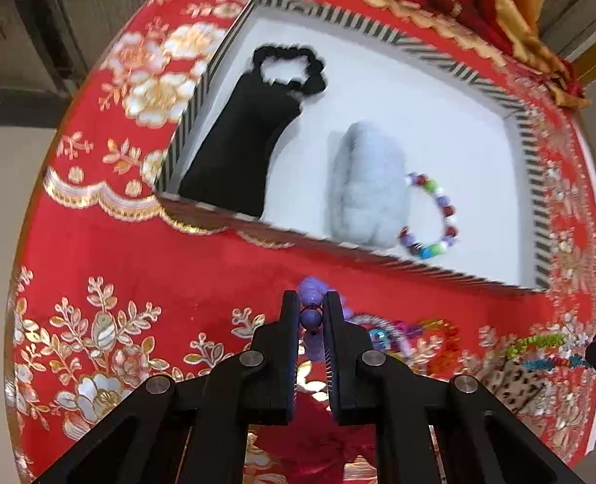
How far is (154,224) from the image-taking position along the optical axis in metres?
0.188

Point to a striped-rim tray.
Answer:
[215,72]

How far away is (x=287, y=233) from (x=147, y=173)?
0.371 ft

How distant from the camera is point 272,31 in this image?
0.244 m

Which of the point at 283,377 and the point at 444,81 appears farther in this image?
the point at 444,81

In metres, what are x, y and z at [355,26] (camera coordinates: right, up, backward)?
(0.055, 0.213, -0.240)

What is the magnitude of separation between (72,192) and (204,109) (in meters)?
0.118

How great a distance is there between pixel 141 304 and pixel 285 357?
13.7 cm

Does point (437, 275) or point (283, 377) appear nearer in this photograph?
point (283, 377)

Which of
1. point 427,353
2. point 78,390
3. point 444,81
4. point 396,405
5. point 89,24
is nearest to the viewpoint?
point 396,405

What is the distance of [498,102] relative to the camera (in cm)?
27.4

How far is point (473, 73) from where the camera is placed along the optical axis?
25.0cm

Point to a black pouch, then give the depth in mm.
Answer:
(239, 150), 176 mm

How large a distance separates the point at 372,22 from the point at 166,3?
0.712 feet

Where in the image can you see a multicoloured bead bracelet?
(435,216)

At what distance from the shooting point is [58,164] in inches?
6.54

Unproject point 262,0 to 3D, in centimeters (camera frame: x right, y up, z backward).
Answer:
(-3.7, 23.5, -22.4)

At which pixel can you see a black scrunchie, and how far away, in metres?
[293,57], 0.236 metres

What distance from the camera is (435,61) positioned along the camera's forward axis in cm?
25.4

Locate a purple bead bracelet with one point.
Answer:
[311,319]

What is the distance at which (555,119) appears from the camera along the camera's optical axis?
0.354m

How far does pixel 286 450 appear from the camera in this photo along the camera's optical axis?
15.3cm
